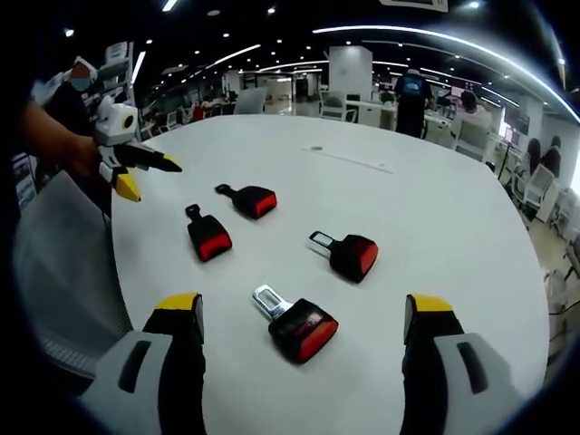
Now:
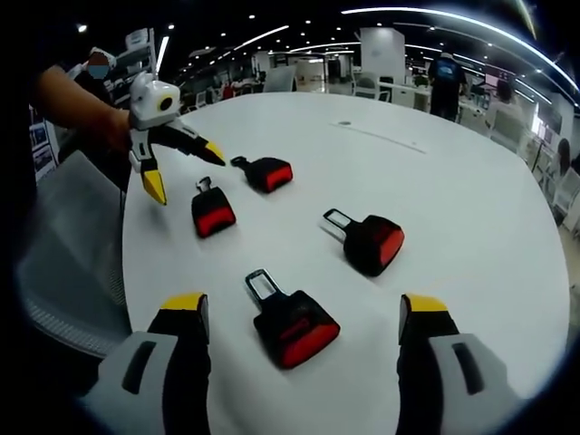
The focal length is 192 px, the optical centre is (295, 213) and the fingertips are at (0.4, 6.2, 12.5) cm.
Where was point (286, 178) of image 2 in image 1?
[272, 206]
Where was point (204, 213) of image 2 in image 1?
[203, 240]
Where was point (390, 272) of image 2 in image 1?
[369, 279]
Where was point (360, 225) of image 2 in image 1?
[341, 243]
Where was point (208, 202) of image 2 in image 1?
[205, 229]
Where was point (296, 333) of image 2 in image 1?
[306, 330]
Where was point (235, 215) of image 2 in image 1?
[231, 240]
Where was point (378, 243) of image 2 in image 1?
[358, 256]
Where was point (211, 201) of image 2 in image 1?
[207, 228]
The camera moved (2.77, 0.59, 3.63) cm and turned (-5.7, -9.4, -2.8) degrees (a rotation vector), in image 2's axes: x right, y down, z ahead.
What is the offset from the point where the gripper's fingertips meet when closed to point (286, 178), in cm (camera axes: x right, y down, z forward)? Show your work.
Match in image 1: (272, 206)
Lens distortion: small
Without the rotation = (272, 206) rotated by (5.7, 9.4, 2.8) degrees = (304, 186)
Shift in x = 304 - 286 = 18 px
Pixels from centre = 304 - 295 = 9 px
Depth = (focal length * move right - pixels from centre * move ahead) / shift = (192 * 2.77 - 9 * 3.63) / 18 = (531.84 - 32.67) / 18 = 499.17 / 18 = 27.7 cm
Right of the camera = (x - centre x) * depth / focal length = (286 - 295) * 27.7 / 192 = -1.3 cm
Down from the camera = (y - centre y) * depth / focal length = (178 - 213) * 27.7 / 192 = -5.0 cm
Offset = (right, down, depth) - fingertips = (-1.3, -5.0, 27.7) - (0.4, 6.2, 12.5) = (-1.7, -11.2, 15.2) cm
Between the fingers? no
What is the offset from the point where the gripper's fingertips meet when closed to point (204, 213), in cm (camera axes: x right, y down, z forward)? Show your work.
Match in image 1: (203, 240)
Lens distortion: small
Without the rotation = (203, 240) rotated by (5.7, 9.4, 2.8) degrees = (239, 216)
Shift in x = 239 - 204 = 35 px
Pixels from centre = 239 - 295 = -56 px
Depth = (focal length * move right - pixels from centre * move ahead) / shift = (192 * 2.77 - (-56) * 3.63) / 35 = (531.84 - (-203.28)) / 35 = 735.12 / 35 = 21.0 cm
Right of the camera: about -10.8 cm
Down from the camera: about -0.1 cm
Offset = (right, down, depth) - fingertips = (-10.8, -0.1, 21.0) - (0.4, 6.2, 12.5) = (-11.2, -6.3, 8.5) cm
Between the fingers? no
